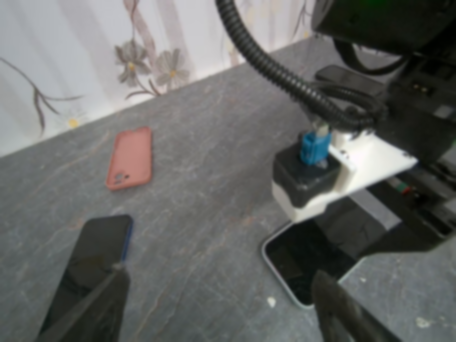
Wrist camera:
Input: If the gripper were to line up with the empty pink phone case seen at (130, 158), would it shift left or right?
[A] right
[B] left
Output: B
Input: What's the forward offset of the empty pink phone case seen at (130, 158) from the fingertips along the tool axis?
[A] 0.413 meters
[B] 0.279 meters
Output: B
